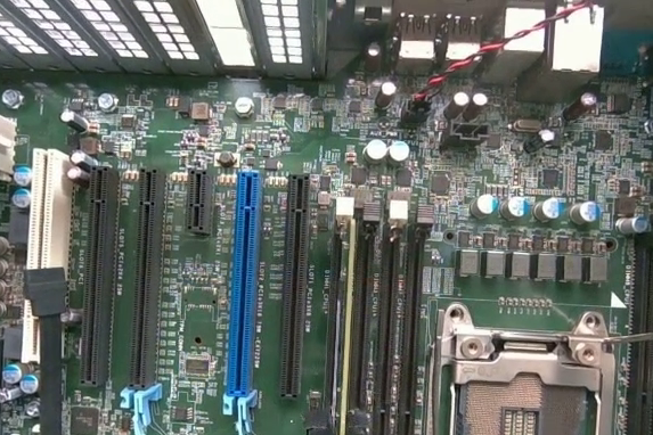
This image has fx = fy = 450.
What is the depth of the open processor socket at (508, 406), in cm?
18.6
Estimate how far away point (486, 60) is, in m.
0.171
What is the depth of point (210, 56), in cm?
17.4
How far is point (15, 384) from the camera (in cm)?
18.5
